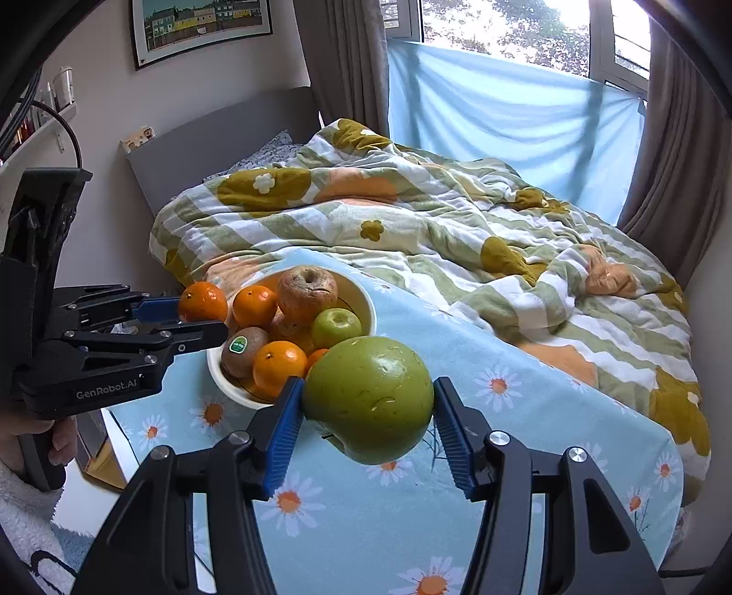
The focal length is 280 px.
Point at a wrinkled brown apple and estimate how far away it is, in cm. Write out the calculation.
Position in the image: (306, 290)
Opposite edges: (277, 294), (337, 294)
Span in the image = 337 - 277 = 60 px
Physical span ≈ 6.5 cm
Distance = focal length × physical span / span in the image = 280 × 6.5 / 60 = 30.3 cm
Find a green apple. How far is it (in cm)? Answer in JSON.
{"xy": [369, 393], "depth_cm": 9.5}
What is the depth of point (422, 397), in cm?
9.8
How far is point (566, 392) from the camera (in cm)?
25.1
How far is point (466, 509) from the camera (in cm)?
19.2
